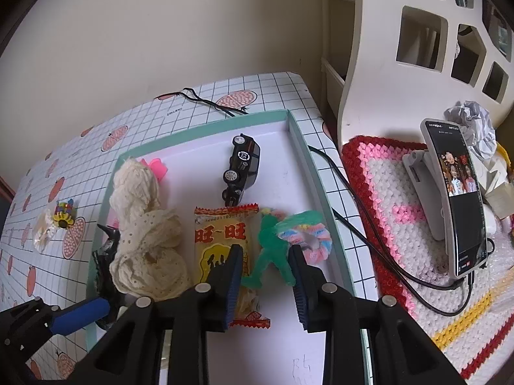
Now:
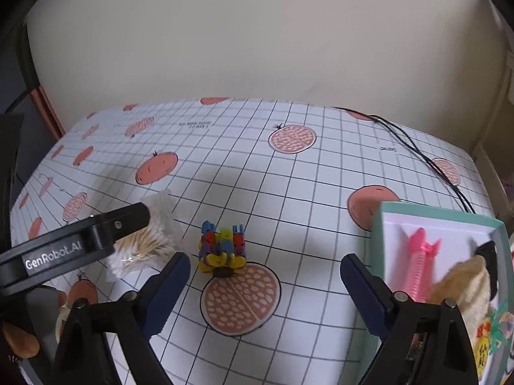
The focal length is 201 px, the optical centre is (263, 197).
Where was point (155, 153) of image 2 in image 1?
[56, 181]
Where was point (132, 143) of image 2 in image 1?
[48, 180]
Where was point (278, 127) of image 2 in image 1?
[110, 134]
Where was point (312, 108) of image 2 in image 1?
[135, 108]
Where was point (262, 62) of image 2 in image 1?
[109, 89]
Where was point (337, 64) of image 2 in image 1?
[152, 64]
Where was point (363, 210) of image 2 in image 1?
hidden
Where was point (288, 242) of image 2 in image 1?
[91, 200]
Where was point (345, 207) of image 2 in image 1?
hidden
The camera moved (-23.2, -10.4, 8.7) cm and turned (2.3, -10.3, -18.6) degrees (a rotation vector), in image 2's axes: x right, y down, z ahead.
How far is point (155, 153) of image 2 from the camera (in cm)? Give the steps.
In image 1: (56, 181)
Lens distortion: too large to triangulate
Depth: about 28.1 cm
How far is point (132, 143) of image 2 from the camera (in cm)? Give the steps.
In image 1: (48, 180)
Lens distortion: too large to triangulate
Depth: about 31.2 cm
